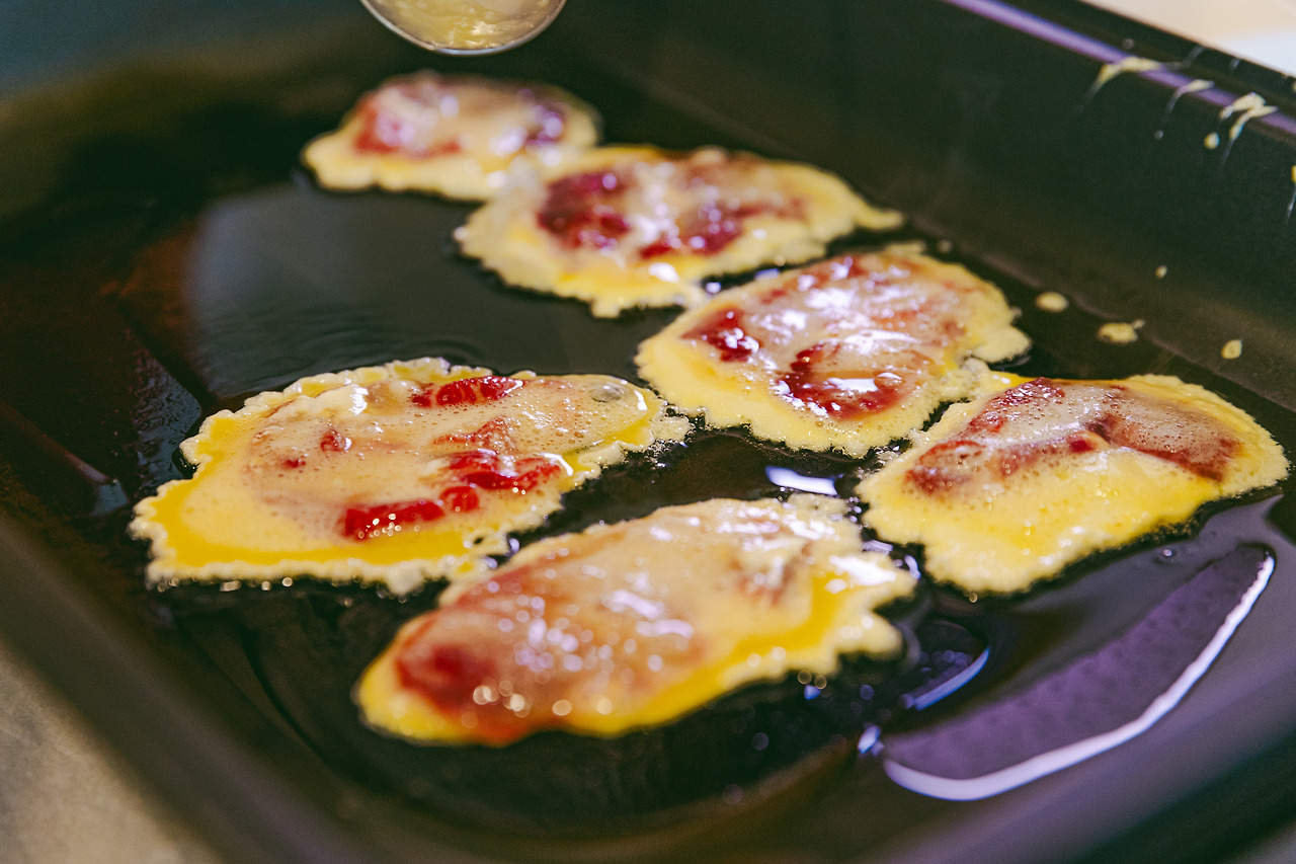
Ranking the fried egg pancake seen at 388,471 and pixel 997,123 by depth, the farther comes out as pixel 997,123.
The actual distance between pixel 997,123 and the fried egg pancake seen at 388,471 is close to 17.6 centimetres.
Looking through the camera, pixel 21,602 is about 31.0 centimetres away.
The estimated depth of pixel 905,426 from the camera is 35.4 centimetres.
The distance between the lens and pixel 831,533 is 32.7 centimetres.
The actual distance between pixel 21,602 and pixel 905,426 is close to 17.2 centimetres.
